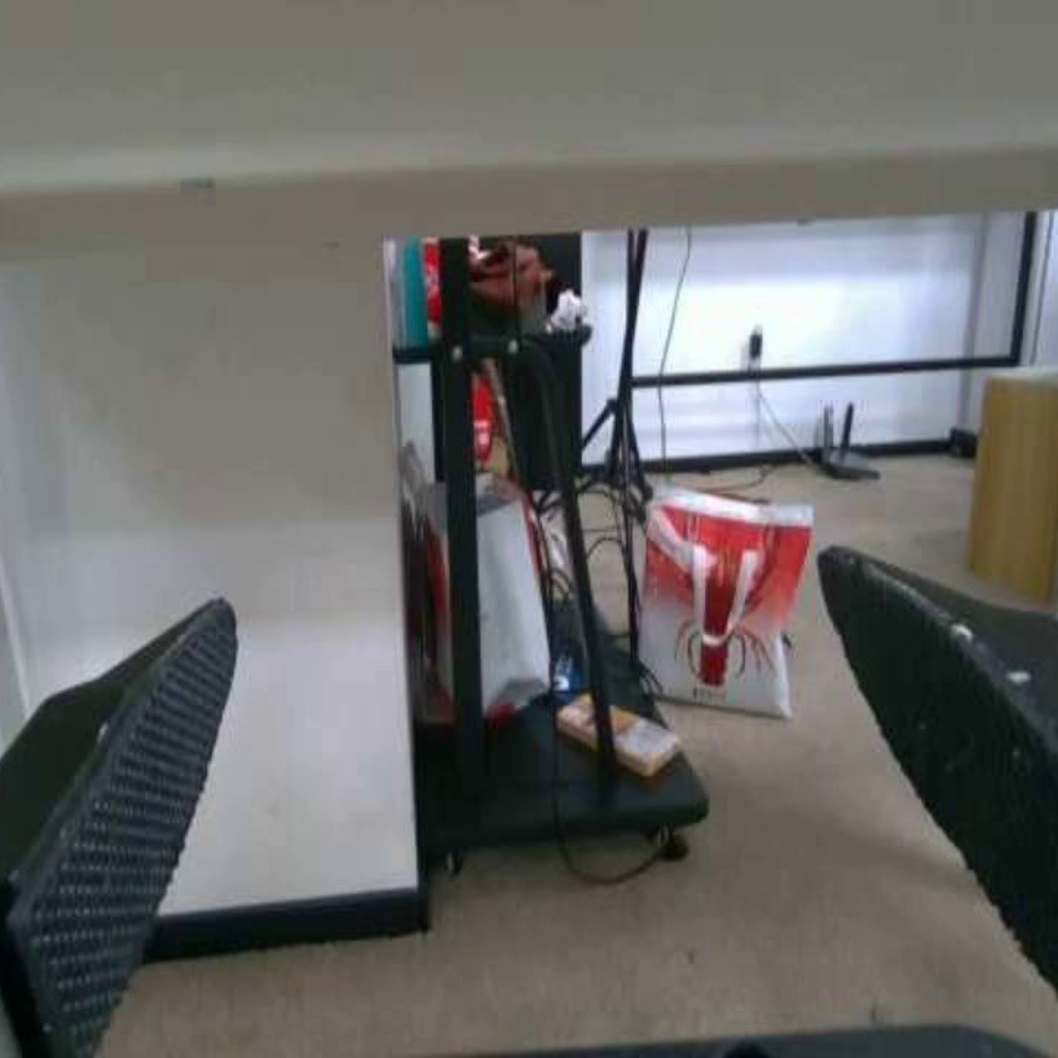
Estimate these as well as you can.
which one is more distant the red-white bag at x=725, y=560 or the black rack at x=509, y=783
The red-white bag
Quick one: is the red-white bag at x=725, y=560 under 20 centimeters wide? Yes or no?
No
